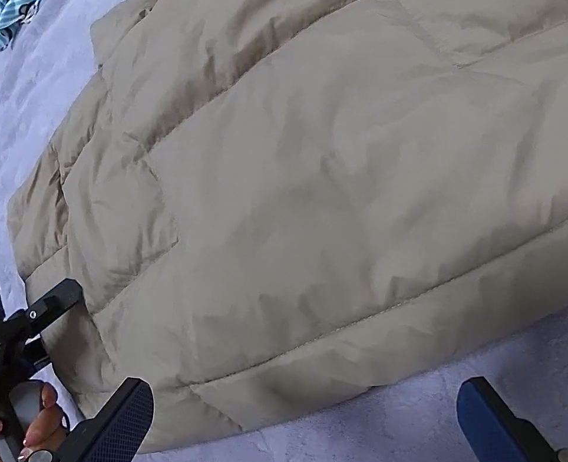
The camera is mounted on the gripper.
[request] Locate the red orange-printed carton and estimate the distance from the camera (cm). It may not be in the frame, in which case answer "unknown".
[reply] unknown
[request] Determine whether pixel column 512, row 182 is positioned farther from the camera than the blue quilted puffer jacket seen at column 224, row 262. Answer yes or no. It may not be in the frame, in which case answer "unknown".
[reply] unknown
[request] Okay, the large beige puffer jacket seen at column 372, row 141 versus pixel column 135, row 386: which one's closer to the camera? It may not be in the frame, in which case answer "unknown".
[reply] Pixel column 135, row 386.
